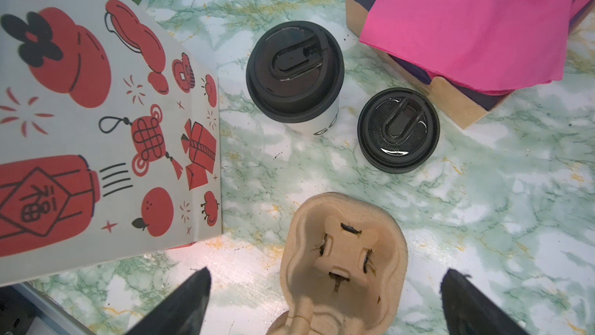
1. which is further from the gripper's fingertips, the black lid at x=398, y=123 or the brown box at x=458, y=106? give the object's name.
The brown box.
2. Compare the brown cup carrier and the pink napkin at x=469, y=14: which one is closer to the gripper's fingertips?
The brown cup carrier.
